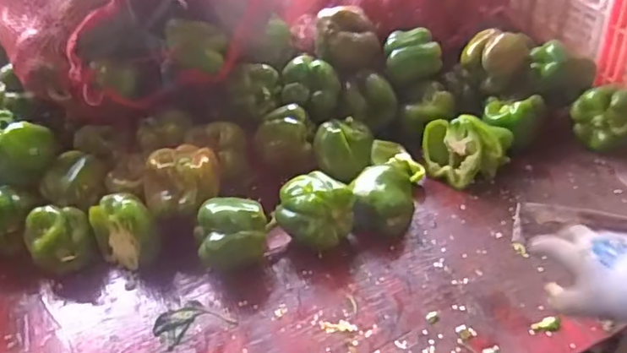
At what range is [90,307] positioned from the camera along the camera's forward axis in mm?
698

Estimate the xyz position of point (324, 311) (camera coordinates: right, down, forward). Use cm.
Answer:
(1.3, 15.5, 66.0)

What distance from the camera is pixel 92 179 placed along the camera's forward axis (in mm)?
779

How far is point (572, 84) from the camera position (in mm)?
828

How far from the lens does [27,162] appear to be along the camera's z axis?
2.543 feet

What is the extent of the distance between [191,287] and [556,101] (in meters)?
0.57

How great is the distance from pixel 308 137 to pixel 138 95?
249mm

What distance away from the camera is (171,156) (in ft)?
2.43

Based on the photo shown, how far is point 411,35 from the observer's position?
86.6 cm

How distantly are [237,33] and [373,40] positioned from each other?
0.657 ft

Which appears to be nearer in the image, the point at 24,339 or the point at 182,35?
the point at 24,339

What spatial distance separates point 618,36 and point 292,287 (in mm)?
589

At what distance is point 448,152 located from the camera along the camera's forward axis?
81.0 cm

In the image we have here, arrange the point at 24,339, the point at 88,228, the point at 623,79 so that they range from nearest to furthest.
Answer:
the point at 24,339 → the point at 88,228 → the point at 623,79

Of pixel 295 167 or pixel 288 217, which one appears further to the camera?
pixel 295 167

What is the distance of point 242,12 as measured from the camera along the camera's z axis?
821 millimetres

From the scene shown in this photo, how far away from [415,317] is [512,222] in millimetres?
197

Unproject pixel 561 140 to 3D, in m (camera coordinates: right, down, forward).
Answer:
(0.362, -0.052, 0.836)

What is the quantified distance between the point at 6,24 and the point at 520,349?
0.80m

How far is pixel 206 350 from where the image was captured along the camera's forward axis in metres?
0.64

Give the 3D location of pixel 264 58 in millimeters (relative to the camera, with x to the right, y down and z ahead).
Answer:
(-79, -187, 911)

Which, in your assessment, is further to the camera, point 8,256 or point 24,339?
point 8,256

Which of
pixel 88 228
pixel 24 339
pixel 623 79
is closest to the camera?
pixel 24 339
